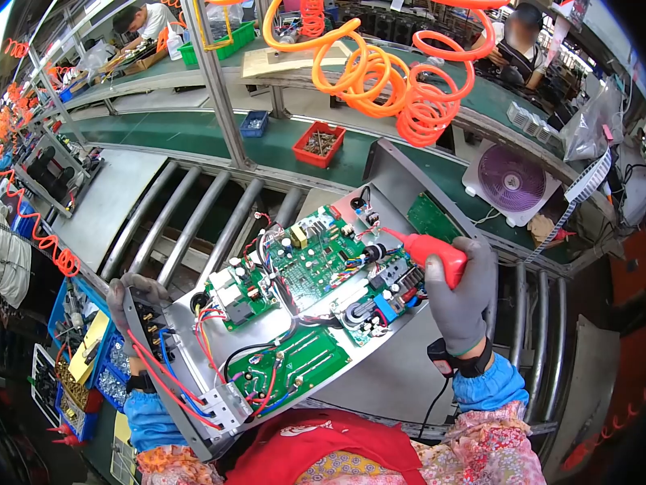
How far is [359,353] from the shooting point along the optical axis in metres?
0.353

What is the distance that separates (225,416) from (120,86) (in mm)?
1147

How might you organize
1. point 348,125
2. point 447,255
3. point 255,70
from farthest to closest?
point 348,125, point 255,70, point 447,255

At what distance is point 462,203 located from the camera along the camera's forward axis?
833 mm

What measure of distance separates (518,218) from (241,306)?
3.309 ft

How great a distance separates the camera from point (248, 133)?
92.0 centimetres

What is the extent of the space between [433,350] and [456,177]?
2.511 feet

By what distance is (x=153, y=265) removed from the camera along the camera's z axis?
0.976m

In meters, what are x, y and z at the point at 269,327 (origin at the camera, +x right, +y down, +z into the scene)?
(-0.085, 0.137, 0.374)

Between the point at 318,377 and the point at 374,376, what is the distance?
0.312 meters

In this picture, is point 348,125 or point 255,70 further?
point 348,125

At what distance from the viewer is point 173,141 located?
0.972 m

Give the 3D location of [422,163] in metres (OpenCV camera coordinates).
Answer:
(0.406, -0.313, 0.906)

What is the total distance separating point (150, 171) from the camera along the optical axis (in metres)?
0.878

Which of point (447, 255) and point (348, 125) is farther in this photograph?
point (348, 125)

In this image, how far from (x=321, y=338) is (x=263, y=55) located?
2.311ft

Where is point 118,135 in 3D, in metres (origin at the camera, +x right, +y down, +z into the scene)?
(-1.268, -0.674, 1.047)

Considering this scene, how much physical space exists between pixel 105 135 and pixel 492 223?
2190 millimetres

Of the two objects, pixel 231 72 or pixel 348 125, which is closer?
pixel 231 72

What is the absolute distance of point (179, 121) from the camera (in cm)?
105.2

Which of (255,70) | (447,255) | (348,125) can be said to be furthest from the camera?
(348,125)

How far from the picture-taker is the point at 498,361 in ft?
0.881

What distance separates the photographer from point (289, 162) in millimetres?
878
